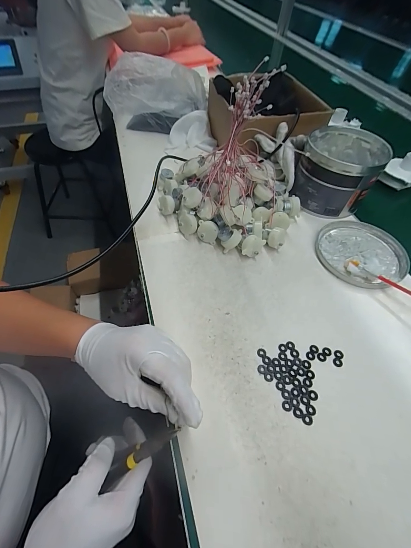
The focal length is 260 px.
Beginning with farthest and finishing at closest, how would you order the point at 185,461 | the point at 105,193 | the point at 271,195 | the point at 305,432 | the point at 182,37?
the point at 105,193
the point at 182,37
the point at 271,195
the point at 305,432
the point at 185,461

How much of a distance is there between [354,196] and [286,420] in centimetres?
35.5

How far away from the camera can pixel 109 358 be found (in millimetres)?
253

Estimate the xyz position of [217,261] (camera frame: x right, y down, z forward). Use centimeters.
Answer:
(1.6, -2.0, 39.7)

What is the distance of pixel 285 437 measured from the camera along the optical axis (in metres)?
0.269

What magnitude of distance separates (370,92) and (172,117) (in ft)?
2.342

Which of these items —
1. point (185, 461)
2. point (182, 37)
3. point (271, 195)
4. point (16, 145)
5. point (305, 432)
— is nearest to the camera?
point (185, 461)

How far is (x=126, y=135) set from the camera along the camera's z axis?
60.2 centimetres

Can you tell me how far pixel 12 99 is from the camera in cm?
107.9

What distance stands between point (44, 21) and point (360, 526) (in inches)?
49.87

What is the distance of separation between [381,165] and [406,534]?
1.389ft

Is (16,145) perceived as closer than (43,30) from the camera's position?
No

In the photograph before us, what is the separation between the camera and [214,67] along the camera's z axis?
2.842 ft

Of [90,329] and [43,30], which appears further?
[43,30]

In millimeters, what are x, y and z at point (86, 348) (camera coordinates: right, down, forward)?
(-130, 81, 275)

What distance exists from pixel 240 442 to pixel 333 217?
0.382 metres

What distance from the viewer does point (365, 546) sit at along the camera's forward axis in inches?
8.94

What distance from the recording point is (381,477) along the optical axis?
25.7 centimetres

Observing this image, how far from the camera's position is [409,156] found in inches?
20.61

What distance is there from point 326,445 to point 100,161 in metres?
1.065

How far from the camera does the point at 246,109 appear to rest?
1.081 feet

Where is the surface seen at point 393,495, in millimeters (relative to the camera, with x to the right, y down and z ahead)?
(170, 201, 249)

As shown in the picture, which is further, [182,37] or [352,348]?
[182,37]
